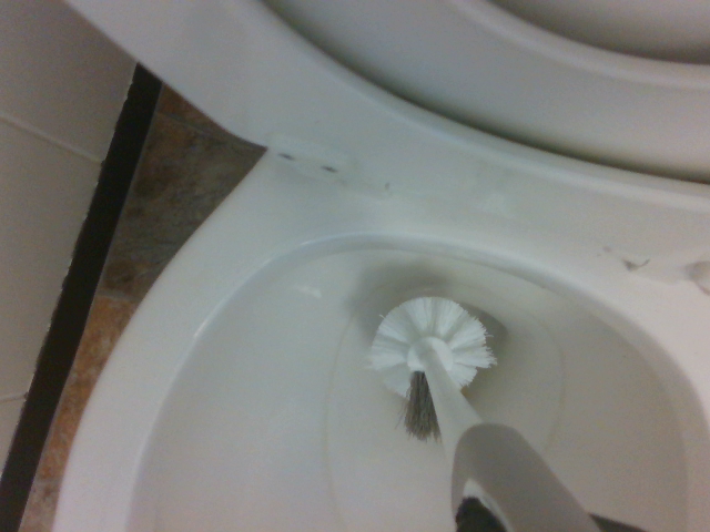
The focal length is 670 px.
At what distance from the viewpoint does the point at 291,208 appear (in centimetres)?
33.9

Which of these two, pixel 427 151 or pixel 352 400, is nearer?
pixel 427 151

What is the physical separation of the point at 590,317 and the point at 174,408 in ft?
0.82

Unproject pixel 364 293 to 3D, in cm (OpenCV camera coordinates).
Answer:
(0.5, 2.5, 48.1)

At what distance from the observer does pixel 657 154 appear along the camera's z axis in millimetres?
219

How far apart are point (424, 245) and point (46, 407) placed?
531mm

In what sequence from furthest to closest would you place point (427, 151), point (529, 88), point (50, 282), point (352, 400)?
1. point (50, 282)
2. point (352, 400)
3. point (427, 151)
4. point (529, 88)

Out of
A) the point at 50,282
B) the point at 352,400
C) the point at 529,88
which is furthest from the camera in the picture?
the point at 50,282

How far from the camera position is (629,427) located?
39.7cm

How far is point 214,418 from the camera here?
0.41 meters

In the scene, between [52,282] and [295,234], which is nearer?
[295,234]

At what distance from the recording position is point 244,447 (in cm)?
44.2

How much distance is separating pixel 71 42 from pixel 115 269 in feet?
0.78

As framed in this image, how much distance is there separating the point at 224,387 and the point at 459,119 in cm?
24.2

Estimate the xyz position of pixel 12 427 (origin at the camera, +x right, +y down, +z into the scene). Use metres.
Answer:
(-0.337, 0.165, 0.663)

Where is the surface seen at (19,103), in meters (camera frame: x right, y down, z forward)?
(-0.271, -0.125, 0.545)

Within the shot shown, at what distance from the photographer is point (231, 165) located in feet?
2.38

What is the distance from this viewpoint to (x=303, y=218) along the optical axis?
0.34 meters

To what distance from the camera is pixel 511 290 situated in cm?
45.4

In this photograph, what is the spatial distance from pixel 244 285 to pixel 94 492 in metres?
0.13

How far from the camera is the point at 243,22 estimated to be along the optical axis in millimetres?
222

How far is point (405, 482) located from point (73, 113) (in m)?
0.44

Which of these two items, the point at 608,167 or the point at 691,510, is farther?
the point at 691,510
